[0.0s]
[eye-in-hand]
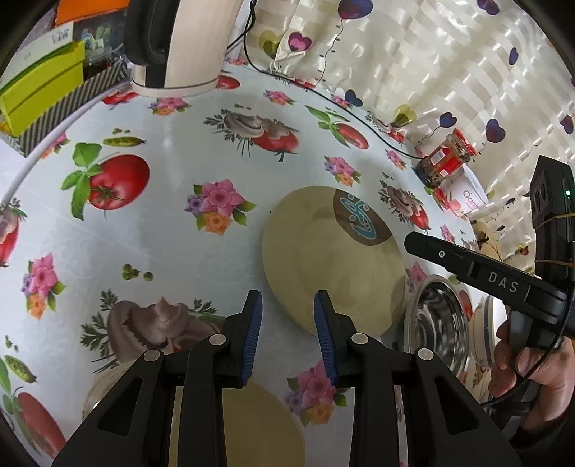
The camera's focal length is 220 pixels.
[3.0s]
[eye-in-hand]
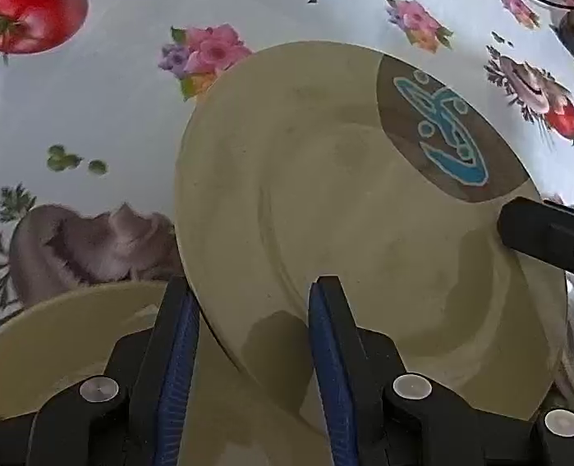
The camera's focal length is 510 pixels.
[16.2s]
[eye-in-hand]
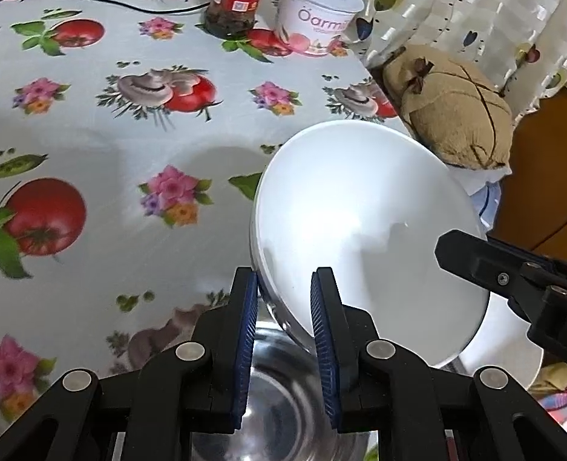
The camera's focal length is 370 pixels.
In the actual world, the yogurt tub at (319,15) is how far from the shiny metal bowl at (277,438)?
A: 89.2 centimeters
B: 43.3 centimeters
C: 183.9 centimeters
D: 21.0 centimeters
B

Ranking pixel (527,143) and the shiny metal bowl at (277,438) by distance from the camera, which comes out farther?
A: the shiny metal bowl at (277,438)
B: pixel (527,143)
B

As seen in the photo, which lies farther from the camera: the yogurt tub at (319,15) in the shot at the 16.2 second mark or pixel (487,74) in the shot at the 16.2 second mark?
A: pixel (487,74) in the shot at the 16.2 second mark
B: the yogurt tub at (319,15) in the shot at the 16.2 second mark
A

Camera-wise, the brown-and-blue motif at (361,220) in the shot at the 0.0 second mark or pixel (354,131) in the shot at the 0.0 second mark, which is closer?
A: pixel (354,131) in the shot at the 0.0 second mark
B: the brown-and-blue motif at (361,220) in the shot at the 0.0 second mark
B

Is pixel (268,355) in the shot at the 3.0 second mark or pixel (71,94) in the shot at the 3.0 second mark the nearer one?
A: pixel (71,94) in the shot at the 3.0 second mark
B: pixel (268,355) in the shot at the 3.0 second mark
B

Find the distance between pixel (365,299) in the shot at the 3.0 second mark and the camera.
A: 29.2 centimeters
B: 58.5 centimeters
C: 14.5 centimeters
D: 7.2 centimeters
C

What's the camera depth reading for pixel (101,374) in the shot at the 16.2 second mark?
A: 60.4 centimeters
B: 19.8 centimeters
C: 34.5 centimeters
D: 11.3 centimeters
B

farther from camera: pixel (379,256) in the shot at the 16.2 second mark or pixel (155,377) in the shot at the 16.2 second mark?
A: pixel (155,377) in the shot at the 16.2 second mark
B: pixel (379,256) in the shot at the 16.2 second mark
B

